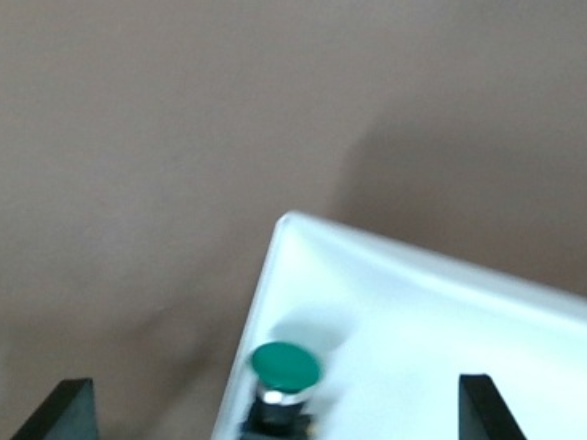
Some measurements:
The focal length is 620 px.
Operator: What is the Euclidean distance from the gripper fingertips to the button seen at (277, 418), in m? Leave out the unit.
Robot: 0.175
